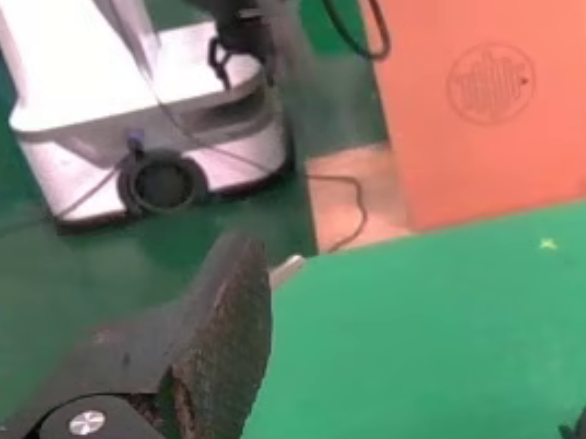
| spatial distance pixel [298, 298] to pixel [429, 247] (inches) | 4.8 |
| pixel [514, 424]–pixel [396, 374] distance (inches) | 4.1 |
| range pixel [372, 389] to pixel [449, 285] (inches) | 5.0 |
